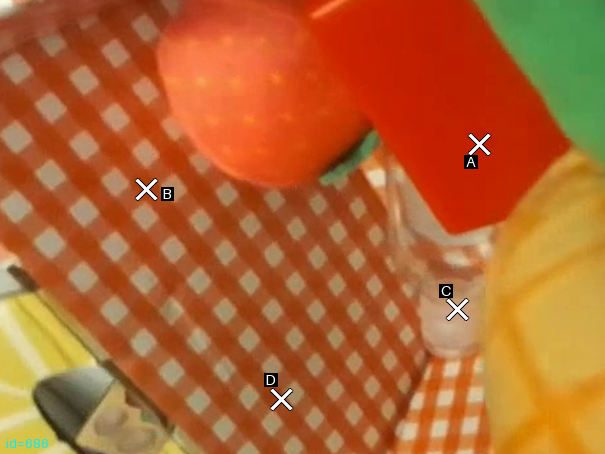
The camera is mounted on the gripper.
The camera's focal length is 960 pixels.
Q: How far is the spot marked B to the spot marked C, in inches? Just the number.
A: 4.0
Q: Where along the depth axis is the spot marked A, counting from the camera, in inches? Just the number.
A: 8.0
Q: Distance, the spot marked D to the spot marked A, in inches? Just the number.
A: 3.9
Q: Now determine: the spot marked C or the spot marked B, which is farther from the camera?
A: spot marked C
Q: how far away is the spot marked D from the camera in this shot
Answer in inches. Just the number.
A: 10.4
